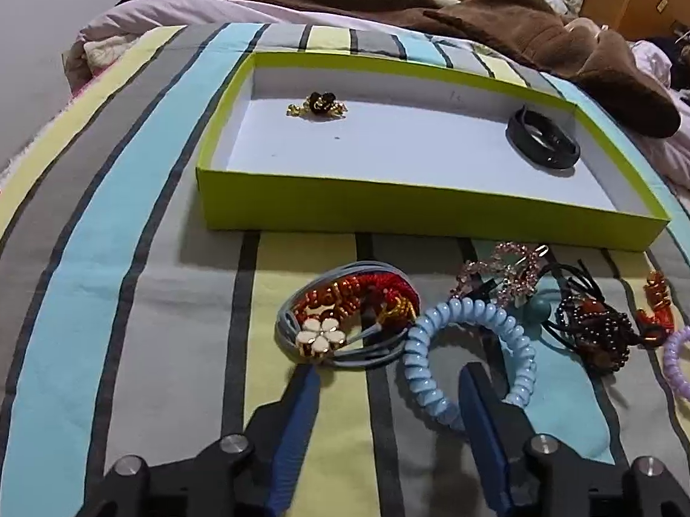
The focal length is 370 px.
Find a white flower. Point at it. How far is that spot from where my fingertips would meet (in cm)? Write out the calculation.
Where the fingertips would meet: pixel (386, 374), depth ~ 13.1 cm
White flower: pixel (317, 339), depth ~ 12.3 cm
Forward = object depth - fingertip depth = 12.3 - 13.1 = -0.8 cm
Right of the fingertips ~ -2.3 cm
Down from the fingertips ~ -1.4 cm
Total distance = sqrt(forward**2 + right**2 + down**2) = sqrt((-0.8)**2 + (-2.3)**2 + (-1.4)**2) = 2.8 cm
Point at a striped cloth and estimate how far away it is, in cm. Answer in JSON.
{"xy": [95, 328], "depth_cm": 11.5}
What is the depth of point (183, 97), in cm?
22.6
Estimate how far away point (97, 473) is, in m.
0.085
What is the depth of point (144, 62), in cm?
26.0
